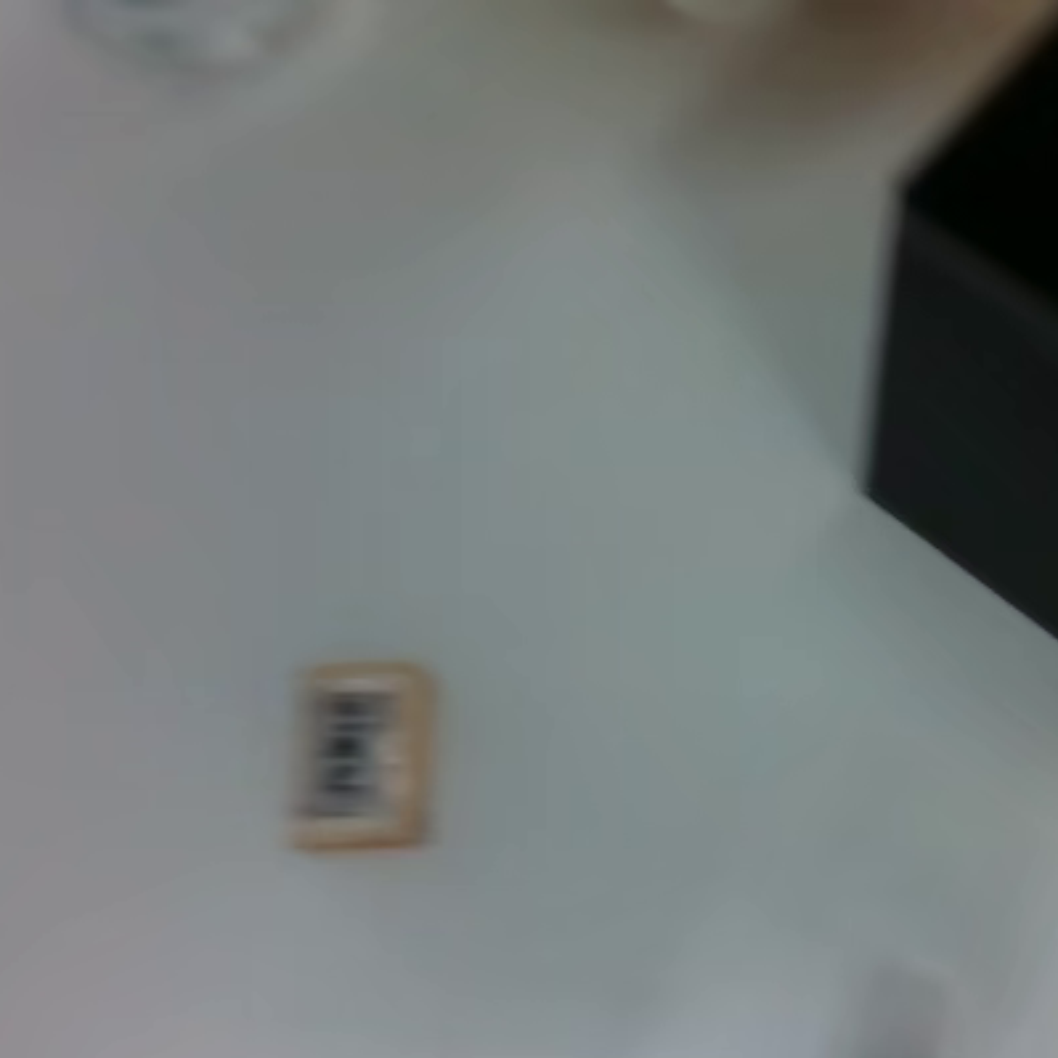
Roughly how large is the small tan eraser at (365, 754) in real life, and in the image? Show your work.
Actual span ≈ 3.4 cm
Edges: (360, 847), (370, 664)
Apparent span = sqrt((370 - 360)^2 + (847 - 664)^2) = 183 px
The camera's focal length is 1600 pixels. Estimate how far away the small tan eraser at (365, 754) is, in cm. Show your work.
Depth = focal length * actual span / apparent span = 1600 * 3.4 / 183 = 29.7 cm
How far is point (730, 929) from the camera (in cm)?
28.6
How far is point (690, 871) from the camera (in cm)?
28.9
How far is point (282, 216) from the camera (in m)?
0.33
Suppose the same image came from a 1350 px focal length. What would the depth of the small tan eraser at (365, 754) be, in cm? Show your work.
Depth = focal length * actual span / apparent span = 1350 * 3.4 / 183 = 25.1 cm
